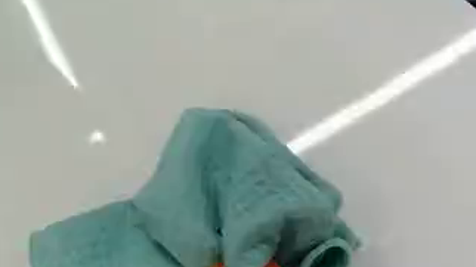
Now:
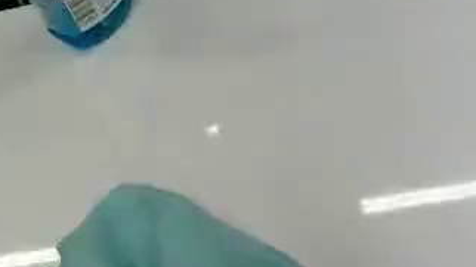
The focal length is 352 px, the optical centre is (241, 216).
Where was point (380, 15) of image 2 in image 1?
[7, 69]
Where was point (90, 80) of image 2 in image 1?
out of view
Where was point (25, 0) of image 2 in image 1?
out of view
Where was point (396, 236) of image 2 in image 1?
out of view
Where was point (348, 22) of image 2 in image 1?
out of view
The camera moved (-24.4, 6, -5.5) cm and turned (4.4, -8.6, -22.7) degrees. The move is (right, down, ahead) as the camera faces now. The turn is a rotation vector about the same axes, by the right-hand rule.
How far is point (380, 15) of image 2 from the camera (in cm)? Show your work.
In image 1: (7, 69)
Lens distortion: small
Without the rotation = (7, 69) rotated by (-4.4, 8.6, 22.7) degrees = (142, 48)
Disparity in x = 142 - 380 = -238 px
Pixels from centre = 142 - 241 = -99 px
Depth = (focal length * move right - pixels from centre * move ahead) / disparity = (352 * (-24.4) - (-99) * (-5.5)) / (-238) = (-8588.8 - 544.5) / (-238) = -9133.3 / (-238) = 38.4 cm
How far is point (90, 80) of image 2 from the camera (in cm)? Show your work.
In image 1: out of view, so can't triangulate
Depth ≈ 38.5 cm
